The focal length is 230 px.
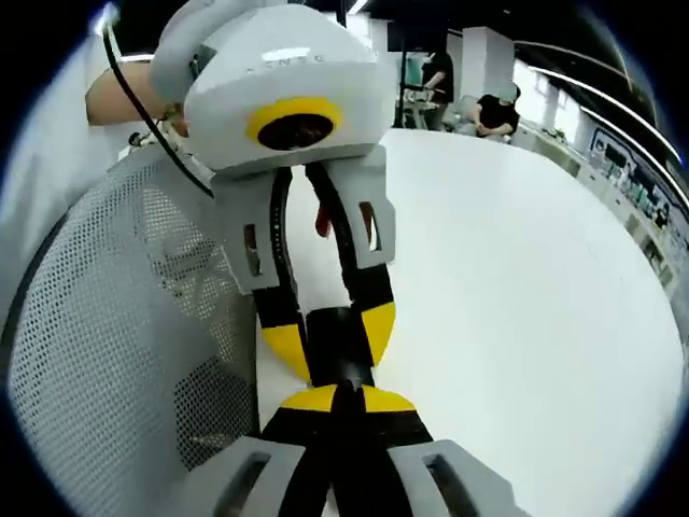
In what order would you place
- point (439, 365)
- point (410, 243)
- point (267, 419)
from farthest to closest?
point (410, 243)
point (439, 365)
point (267, 419)

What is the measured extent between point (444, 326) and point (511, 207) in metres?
0.283

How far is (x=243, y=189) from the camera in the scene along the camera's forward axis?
10.0cm

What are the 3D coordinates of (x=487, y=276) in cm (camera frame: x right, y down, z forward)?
(14.5, 0.0, 20.3)

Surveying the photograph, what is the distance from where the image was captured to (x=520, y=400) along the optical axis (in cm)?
12.0

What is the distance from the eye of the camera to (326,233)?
0.160m

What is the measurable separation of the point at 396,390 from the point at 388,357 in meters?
0.026

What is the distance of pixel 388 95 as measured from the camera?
52mm

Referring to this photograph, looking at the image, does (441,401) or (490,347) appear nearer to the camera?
(441,401)

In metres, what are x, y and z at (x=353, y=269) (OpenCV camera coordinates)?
(0.004, -0.003, 0.130)

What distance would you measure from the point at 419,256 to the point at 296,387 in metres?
0.166

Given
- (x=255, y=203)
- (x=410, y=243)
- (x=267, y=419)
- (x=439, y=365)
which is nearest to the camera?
(x=255, y=203)

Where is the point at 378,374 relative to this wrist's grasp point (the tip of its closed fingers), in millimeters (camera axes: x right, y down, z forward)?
(11, 14, 21)

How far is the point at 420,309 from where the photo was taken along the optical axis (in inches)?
7.18

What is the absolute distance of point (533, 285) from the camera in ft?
0.627

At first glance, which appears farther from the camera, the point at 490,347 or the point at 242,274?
the point at 490,347

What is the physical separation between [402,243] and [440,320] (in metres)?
0.095

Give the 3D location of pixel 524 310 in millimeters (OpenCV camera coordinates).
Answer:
(177, 34, 173)

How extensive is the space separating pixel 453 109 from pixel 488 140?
190.3 cm

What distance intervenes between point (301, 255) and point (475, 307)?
0.175 metres

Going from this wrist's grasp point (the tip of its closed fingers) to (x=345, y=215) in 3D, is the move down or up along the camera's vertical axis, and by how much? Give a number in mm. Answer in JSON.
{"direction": "up", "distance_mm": 86}

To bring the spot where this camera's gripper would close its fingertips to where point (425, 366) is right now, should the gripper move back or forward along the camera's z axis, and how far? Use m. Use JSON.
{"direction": "forward", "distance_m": 0.023}

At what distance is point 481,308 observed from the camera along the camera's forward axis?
0.179 m

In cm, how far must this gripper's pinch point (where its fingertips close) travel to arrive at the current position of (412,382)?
4.4

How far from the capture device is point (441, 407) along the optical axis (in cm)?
12.9

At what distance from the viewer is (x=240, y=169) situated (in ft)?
0.290

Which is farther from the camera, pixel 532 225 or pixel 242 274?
pixel 532 225
